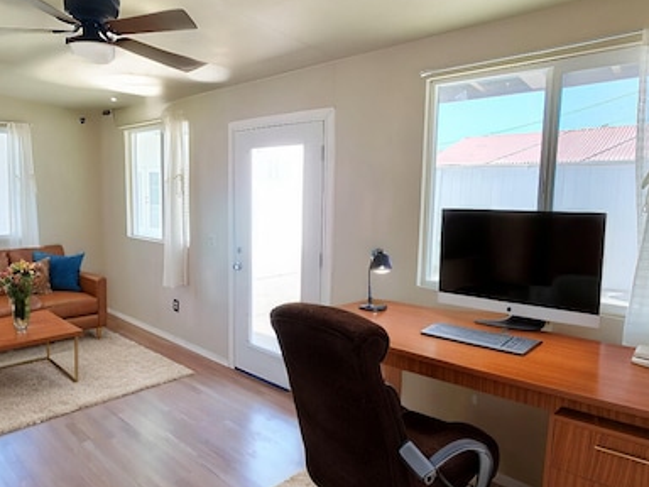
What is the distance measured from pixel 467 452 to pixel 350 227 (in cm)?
168

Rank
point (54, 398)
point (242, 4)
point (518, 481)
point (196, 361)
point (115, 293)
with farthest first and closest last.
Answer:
1. point (115, 293)
2. point (196, 361)
3. point (54, 398)
4. point (518, 481)
5. point (242, 4)

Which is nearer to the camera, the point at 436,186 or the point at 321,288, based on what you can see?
the point at 436,186

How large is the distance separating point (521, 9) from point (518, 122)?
1.81ft

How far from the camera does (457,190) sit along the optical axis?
9.23 ft

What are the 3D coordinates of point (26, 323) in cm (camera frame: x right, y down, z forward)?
(-231, 62, 327)

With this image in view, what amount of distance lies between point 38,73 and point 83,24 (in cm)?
179

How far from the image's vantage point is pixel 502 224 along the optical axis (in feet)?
7.84

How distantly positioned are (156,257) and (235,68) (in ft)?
7.68

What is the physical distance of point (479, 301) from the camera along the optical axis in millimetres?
2455

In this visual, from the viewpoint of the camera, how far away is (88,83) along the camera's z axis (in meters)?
3.66

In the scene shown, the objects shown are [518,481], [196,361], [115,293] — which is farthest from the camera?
[115,293]

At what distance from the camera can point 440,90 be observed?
285 cm

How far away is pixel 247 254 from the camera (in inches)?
151

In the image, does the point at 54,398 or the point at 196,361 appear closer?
the point at 54,398

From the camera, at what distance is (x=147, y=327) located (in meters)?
4.90

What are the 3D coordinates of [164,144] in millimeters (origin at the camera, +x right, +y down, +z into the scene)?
(-1549, -955, 4231)

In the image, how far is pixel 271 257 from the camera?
12.2 ft

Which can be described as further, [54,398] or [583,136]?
[54,398]

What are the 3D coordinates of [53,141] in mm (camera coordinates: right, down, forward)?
(-3093, -1168, 4822)

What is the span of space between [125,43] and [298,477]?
8.10 ft

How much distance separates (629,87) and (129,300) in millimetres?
4804

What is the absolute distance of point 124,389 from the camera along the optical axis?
3.36 metres
